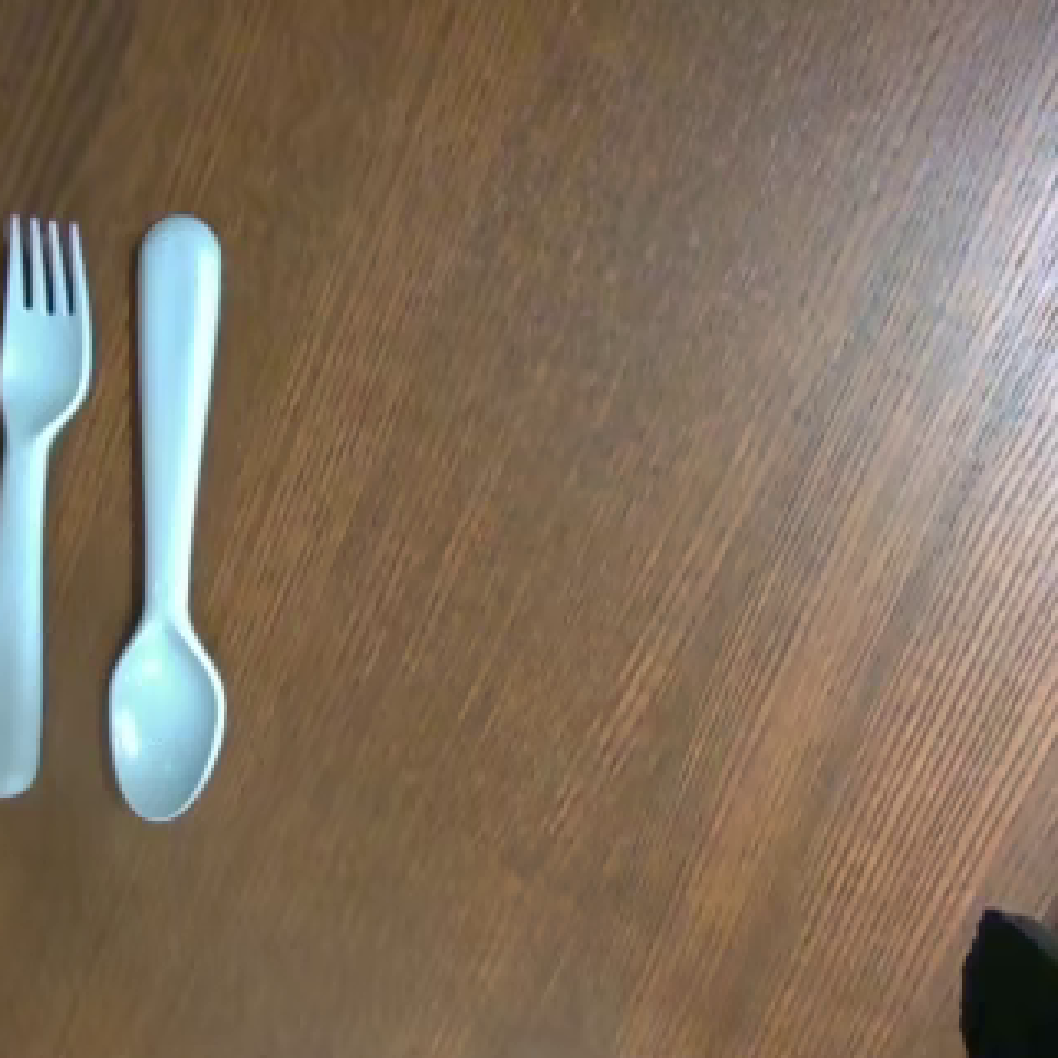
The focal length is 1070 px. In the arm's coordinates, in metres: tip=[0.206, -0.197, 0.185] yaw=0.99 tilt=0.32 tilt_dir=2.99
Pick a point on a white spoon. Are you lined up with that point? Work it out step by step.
White spoon: at (166, 687)
Going straight down, the gripper lands at: (498, 618)
Offset right in the picture ≈ -0.090 m
Offset up in the picture ≈ -0.021 m
Picture right, in the arm's axes = (cos(yaw), sin(yaw)) = (cos(0.99), sin(0.99)) = (0.549, 0.836)
Picture up, in the arm's axes = (-sin(yaw), cos(yaw)) = (-0.836, 0.549)
Move = offset right · picture right + offset up · picture up = -0.090 · (0.549, 0.836) + (-0.021) · (-0.836, 0.549) = (-0.032, -0.087) m
Target = tip + move = (0.206, -0.197) + (-0.032, -0.087) = (0.174, -0.284) m
Distance to move = √((-0.032)² + (-0.087)²) = 0.093 m
Lined up (within 0.02 m)? 0.093 ≥ 0.02, so no
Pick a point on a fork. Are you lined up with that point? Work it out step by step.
Fork: at (44, 374)
Going straight down, the gripper lands at: (498, 618)
Offset right in the picture ≈ -0.122 m
Offset up in the picture ≈ 0.064 m
Picture right, in the arm's axes = (cos(yaw), sin(yaw)) = (cos(0.99), sin(0.99)) = (0.549, 0.836)
Picture up, in the arm's axes = (-sin(yaw), cos(yaw)) = (-0.836, 0.549)
Move = offset right · picture right + offset up · picture up = -0.122 · (0.549, 0.836) + 0.064 · (-0.836, 0.549) = (-0.120, -0.067) m
Target = tip + move = (0.206, -0.197) + (-0.120, -0.067) = (0.086, -0.264) m
Distance to move = √((-0.120)² + (-0.067)²) = 0.137 m
Lined up (within 0.02 m)? 0.137 ≥ 0.02, so no
